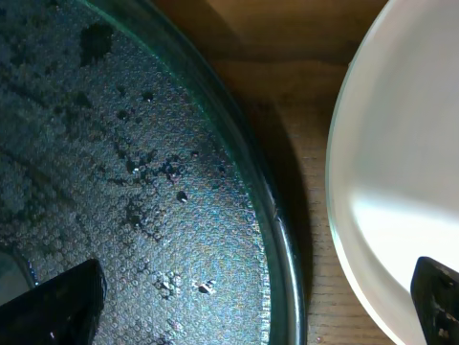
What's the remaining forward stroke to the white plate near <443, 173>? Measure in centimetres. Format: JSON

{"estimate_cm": 4.7}

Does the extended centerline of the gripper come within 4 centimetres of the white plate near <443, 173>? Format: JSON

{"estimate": false}

